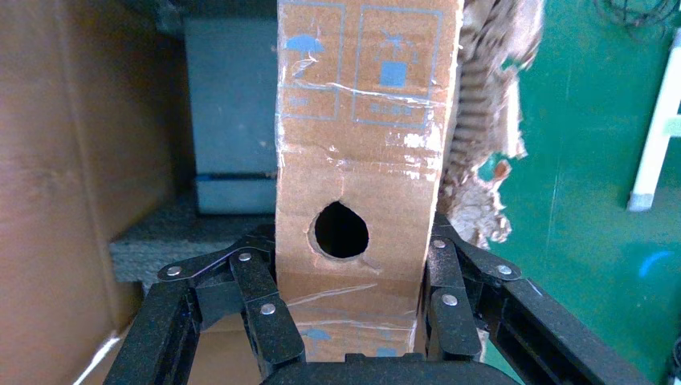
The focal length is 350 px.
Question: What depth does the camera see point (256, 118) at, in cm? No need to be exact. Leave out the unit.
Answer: 37

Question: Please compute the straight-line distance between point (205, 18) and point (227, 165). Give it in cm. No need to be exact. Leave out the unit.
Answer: 15

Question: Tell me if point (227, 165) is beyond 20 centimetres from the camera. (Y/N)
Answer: Y

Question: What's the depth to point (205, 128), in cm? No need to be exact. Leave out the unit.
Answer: 37

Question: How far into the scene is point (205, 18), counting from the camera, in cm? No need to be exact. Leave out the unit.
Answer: 35

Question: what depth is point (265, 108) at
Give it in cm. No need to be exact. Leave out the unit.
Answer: 37

